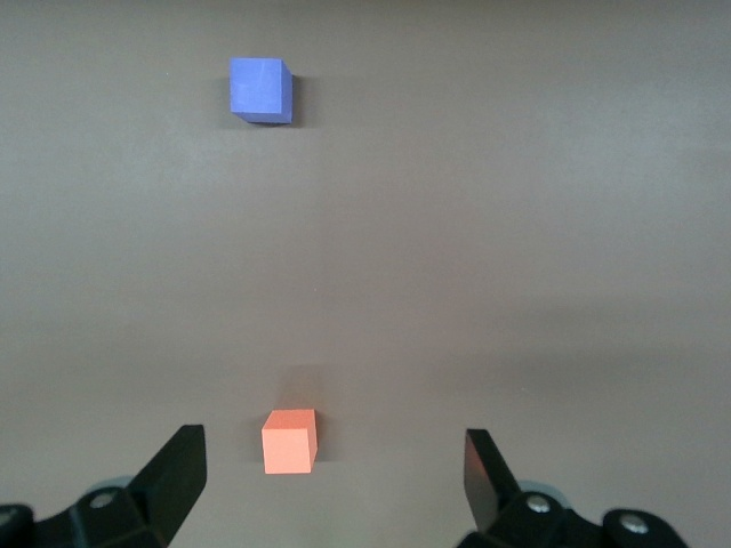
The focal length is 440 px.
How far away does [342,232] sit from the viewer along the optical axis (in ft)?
1.93

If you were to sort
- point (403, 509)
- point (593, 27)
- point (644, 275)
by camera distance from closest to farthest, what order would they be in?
point (593, 27) < point (644, 275) < point (403, 509)

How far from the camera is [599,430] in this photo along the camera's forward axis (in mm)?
624

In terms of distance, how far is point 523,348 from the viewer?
0.61 metres

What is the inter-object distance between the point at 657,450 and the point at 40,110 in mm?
962

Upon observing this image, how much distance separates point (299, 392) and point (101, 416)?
29.3 centimetres

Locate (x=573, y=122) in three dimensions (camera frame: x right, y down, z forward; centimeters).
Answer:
(26.2, -19.5, 56.0)

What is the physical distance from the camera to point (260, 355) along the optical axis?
0.62 m

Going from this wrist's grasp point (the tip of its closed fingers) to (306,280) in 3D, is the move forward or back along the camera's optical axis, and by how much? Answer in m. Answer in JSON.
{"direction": "forward", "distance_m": 0.434}

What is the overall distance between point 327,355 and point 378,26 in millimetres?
432

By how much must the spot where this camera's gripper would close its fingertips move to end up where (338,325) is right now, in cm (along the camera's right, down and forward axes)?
(-3.0, 0.9, 44.3)

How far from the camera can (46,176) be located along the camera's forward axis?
581 millimetres

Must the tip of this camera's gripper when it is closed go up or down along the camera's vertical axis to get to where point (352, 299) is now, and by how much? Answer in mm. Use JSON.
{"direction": "up", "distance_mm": 27}

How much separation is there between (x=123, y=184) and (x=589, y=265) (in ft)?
2.06

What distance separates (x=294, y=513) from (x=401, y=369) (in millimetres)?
276

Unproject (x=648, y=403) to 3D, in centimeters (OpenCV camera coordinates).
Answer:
(39.4, 18.0, 61.6)

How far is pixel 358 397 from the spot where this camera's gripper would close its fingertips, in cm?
47.3

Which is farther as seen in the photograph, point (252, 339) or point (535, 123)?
point (252, 339)

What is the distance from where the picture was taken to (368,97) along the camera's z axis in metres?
0.56

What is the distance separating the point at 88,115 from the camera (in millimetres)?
569

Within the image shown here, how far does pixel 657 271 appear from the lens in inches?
23.12

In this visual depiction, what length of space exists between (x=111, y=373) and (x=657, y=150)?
31.44 inches

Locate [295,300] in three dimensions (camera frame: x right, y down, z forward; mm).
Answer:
(-99, 34, 602)

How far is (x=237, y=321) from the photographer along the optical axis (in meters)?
0.61

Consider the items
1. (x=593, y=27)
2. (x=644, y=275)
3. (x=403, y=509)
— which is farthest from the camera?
(x=403, y=509)

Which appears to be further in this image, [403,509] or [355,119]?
[403,509]
